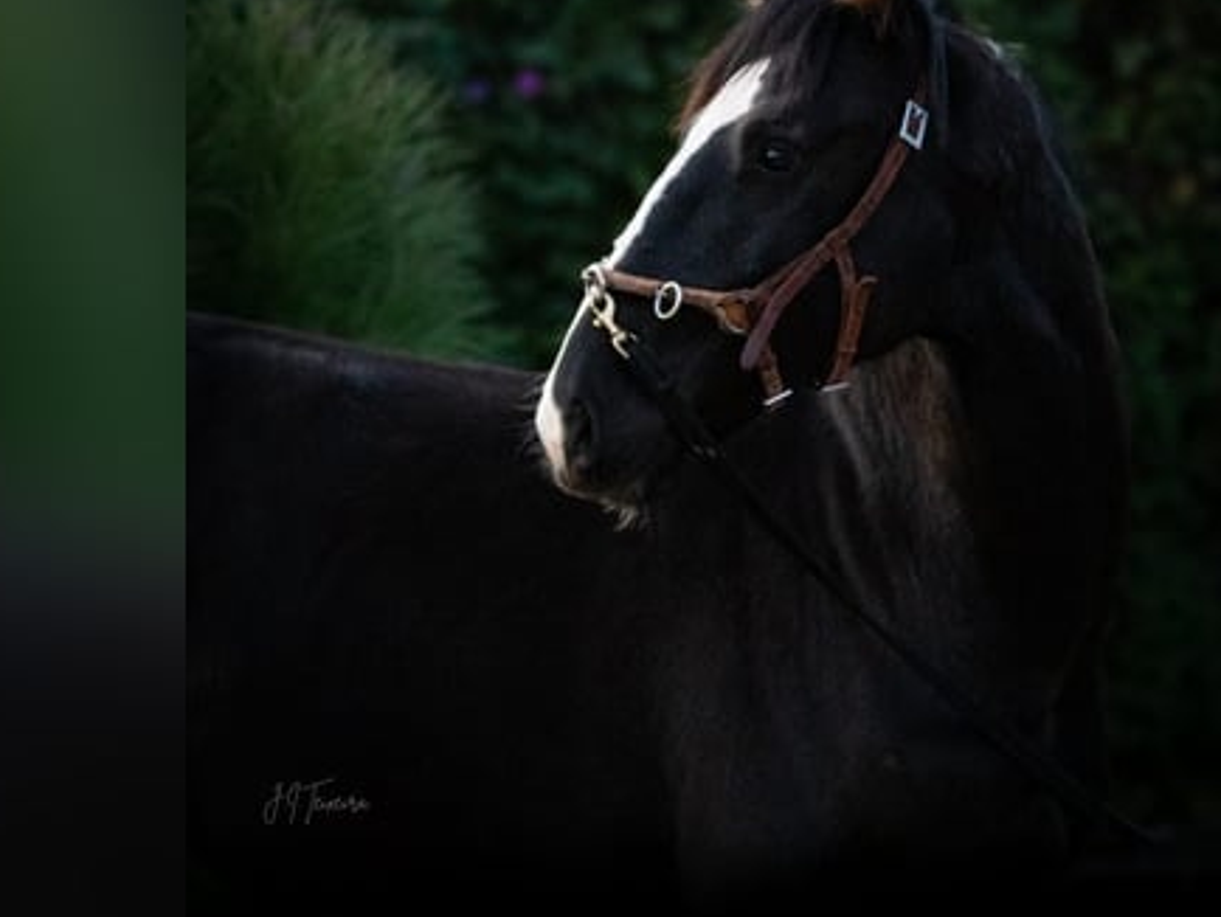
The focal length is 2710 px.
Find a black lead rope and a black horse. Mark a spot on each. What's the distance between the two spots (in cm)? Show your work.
Black lead rope: at (867, 614), depth: about 284.2 cm
Black horse: at (670, 603), depth: about 297.2 cm
Offset in the image plane: about 20.9 cm
Depth offset = 297.2 - 284.2 = 13.0 cm
Total distance = sqrt(offset in the image plane^2 + depth offset^2) = sqrt(20.9^2 + 13.0^2) = 24.6 cm
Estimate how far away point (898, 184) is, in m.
2.774
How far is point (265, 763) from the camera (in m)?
3.066
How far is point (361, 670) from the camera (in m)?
3.085
